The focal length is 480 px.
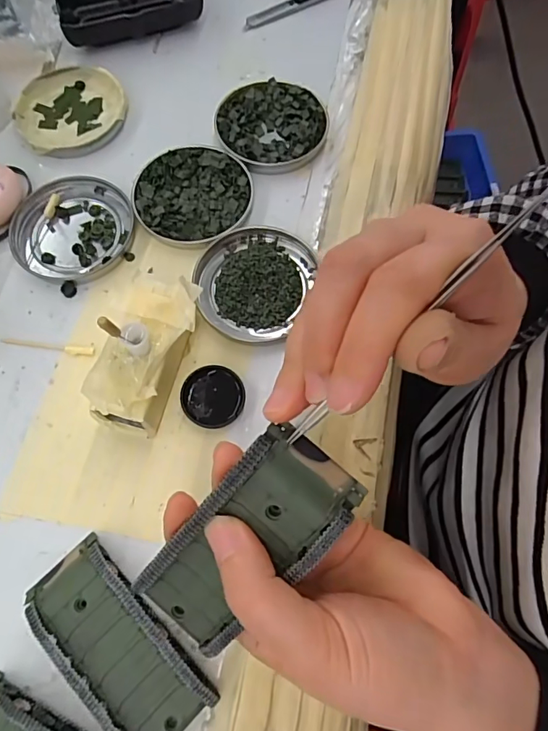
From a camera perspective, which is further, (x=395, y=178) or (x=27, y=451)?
(x=395, y=178)

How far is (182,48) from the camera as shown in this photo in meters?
0.38

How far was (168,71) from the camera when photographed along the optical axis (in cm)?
37.3

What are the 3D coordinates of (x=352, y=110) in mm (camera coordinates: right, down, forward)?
(56, -184, 349)

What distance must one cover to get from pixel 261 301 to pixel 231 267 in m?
0.03

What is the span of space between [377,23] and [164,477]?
38.6 cm

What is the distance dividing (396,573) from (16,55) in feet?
1.48

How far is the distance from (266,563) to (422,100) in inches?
13.80

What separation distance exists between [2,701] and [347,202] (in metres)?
0.33

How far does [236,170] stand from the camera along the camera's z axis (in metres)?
0.32

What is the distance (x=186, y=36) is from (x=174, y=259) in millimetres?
207

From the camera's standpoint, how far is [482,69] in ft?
4.81

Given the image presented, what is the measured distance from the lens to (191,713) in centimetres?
21.6

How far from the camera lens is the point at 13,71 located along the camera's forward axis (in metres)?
0.38

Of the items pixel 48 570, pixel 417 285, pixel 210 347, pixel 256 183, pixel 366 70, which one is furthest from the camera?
pixel 366 70

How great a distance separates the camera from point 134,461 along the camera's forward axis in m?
0.26

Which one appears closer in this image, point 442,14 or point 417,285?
point 417,285

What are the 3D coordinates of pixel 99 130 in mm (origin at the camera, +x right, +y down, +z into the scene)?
(-127, -171, 341)

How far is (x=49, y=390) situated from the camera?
0.28 m

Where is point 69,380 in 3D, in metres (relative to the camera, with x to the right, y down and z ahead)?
(-0.121, 0.009, 0.277)

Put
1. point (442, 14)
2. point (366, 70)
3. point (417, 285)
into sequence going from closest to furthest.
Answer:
1. point (417, 285)
2. point (366, 70)
3. point (442, 14)

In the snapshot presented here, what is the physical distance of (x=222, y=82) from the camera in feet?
1.22

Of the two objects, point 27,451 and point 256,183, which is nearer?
point 27,451
